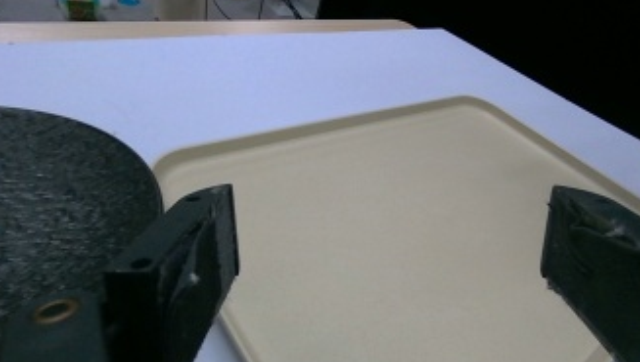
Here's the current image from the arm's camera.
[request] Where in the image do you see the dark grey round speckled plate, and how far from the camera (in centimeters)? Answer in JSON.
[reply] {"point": [20, 229], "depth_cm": 23.0}
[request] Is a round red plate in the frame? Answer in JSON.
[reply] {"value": false}
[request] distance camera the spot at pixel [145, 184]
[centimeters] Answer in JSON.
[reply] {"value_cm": 25.9}
